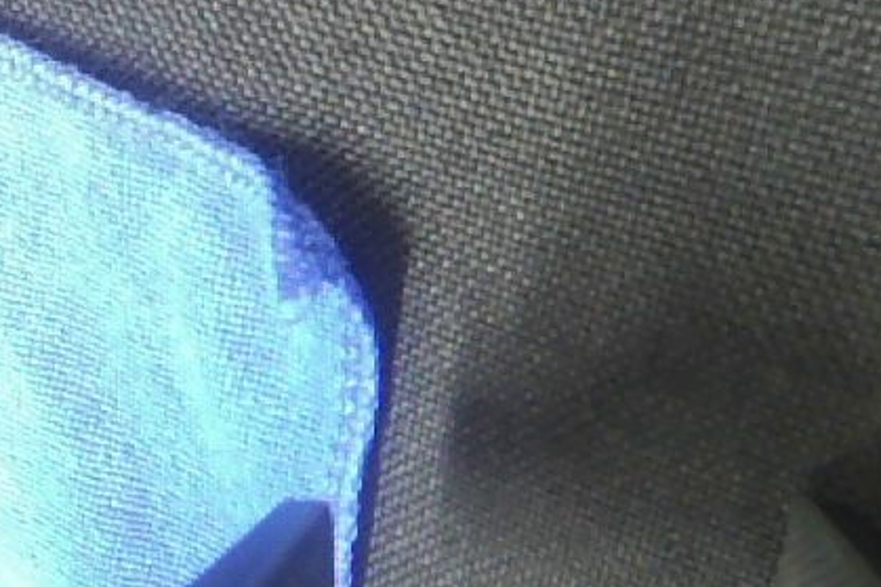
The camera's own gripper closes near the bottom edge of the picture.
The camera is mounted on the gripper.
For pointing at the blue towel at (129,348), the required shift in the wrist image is up.
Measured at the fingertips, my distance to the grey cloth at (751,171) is 0.051 metres.
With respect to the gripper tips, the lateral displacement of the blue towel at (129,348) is 0.058 metres left.
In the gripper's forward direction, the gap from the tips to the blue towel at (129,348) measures 0.032 metres.
